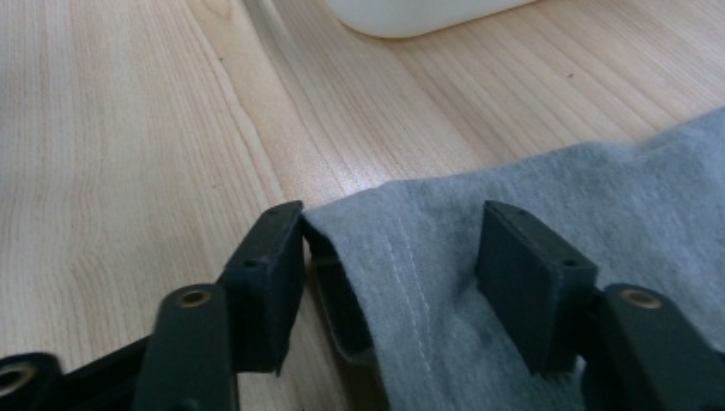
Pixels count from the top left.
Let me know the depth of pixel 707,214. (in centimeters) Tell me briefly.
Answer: It's 9.5 cm away.
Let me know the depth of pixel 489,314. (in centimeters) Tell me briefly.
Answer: It's 8.8 cm away.
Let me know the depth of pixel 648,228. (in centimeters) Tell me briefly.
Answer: It's 9.5 cm away.
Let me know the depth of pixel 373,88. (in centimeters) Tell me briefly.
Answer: It's 15.0 cm away.
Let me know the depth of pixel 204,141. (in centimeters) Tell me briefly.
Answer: It's 14.0 cm away.
